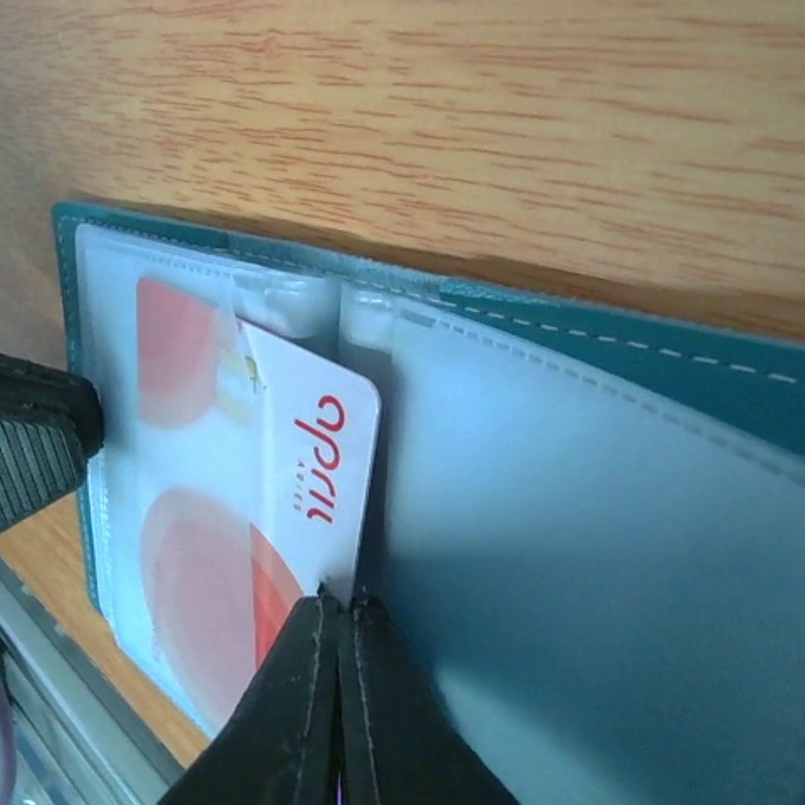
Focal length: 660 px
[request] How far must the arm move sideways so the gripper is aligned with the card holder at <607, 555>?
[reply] right 28 mm
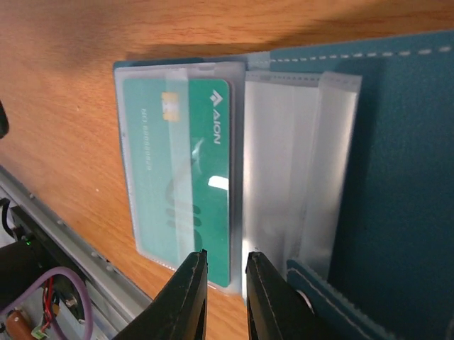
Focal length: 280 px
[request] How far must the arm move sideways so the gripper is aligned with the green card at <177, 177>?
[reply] left 20 mm
